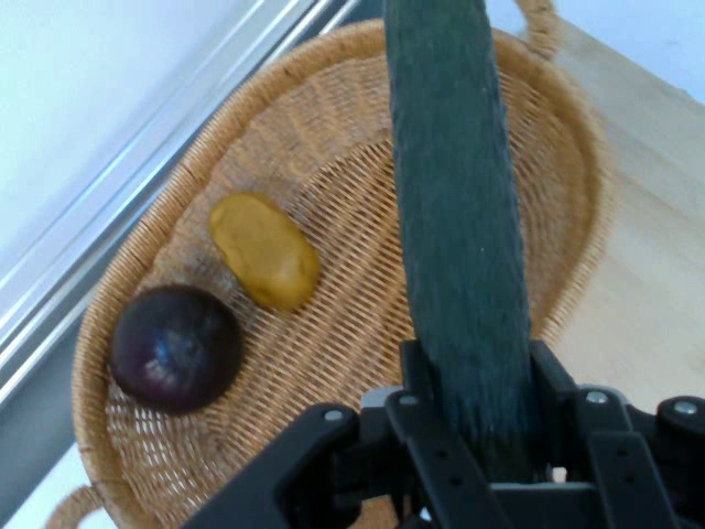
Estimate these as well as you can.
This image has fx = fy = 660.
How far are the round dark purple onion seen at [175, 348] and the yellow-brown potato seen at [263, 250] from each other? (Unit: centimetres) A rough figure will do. 8
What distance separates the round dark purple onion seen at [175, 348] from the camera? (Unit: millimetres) 391
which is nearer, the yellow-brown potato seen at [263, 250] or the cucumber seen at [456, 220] cucumber
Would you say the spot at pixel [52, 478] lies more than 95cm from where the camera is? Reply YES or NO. NO
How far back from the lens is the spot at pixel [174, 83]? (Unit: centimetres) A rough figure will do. 57
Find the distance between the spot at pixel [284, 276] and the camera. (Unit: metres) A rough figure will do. 0.41
